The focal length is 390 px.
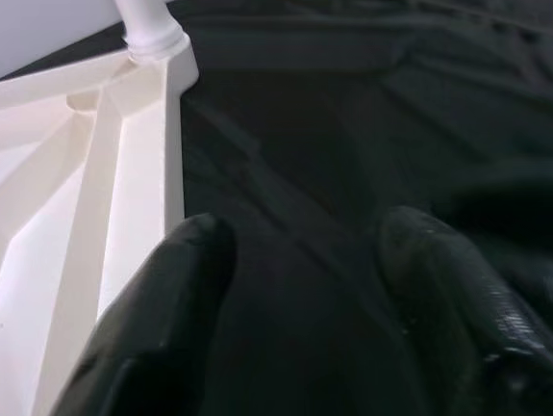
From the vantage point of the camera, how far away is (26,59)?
382mm

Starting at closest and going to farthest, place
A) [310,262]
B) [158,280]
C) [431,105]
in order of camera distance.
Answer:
[158,280] < [310,262] < [431,105]

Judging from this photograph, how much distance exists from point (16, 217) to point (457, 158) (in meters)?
0.252

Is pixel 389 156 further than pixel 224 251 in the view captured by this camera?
Yes

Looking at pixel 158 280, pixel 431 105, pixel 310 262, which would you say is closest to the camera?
pixel 158 280

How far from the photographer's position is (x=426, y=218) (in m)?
0.088

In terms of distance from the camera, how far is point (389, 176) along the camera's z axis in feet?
0.719

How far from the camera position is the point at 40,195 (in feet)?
0.772

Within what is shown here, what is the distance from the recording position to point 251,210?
224mm

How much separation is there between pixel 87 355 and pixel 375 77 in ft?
0.898

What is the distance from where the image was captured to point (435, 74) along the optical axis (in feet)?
0.907

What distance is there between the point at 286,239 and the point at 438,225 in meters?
0.127

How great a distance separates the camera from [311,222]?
0.211 m

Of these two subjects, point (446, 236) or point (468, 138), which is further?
point (468, 138)

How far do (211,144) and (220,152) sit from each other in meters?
0.012

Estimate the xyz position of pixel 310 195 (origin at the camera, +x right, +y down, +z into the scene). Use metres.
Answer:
(0.019, -0.007, 0.224)

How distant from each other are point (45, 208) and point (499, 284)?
24.2 centimetres

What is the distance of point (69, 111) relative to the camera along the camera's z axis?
10.62 inches

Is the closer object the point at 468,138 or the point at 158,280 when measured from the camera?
the point at 158,280

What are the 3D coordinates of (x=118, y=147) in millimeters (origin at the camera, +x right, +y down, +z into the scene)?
(-103, -39, 253)

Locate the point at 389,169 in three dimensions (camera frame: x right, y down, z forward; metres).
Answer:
(0.063, -0.022, 0.223)

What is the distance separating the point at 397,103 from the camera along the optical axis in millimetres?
261

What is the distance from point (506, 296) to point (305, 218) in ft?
0.502
